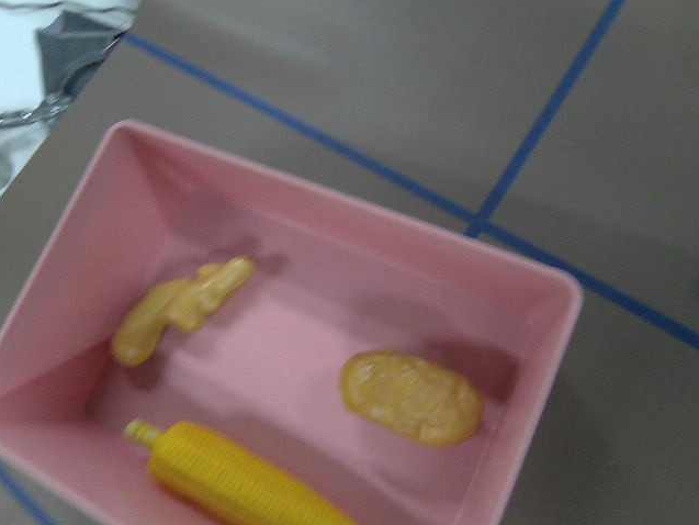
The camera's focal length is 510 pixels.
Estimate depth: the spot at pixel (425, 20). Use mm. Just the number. 457
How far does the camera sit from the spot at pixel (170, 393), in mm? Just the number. 410
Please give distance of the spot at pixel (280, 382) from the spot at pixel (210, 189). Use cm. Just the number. 18
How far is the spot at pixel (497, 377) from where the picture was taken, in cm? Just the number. 36
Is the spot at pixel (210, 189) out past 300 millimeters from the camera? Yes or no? yes
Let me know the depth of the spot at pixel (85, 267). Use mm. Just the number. 380
